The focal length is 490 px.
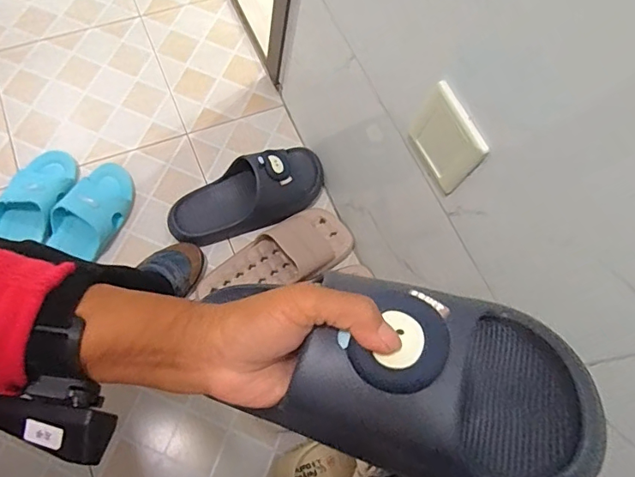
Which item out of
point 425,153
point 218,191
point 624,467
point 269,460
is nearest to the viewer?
point 624,467

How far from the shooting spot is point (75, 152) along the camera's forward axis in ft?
2.784

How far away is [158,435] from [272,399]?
52.1 centimetres

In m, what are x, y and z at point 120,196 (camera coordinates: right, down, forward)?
(-0.339, -0.071, 0.800)

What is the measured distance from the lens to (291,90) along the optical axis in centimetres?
89.8

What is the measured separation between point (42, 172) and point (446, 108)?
669 millimetres

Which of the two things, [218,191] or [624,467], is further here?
[218,191]

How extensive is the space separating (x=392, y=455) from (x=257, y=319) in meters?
0.109

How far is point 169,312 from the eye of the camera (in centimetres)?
26.4

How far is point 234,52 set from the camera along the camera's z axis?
98.5 centimetres

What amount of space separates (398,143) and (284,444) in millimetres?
515

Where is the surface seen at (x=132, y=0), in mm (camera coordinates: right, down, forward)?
(-402, -516, 1008)

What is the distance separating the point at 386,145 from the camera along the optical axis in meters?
0.854

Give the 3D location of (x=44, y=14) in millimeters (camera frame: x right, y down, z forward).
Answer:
(-580, -477, 963)

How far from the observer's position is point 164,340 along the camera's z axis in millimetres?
262

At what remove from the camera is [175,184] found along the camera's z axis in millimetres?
851

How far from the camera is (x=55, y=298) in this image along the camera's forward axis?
262mm

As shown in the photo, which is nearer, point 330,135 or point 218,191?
point 218,191

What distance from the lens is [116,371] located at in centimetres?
26.5

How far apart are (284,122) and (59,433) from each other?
0.759 meters

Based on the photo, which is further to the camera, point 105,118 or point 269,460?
point 105,118

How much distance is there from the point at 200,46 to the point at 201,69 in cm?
5.9

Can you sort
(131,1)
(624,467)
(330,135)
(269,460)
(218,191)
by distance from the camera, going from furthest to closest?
(131,1) > (330,135) > (218,191) > (269,460) > (624,467)
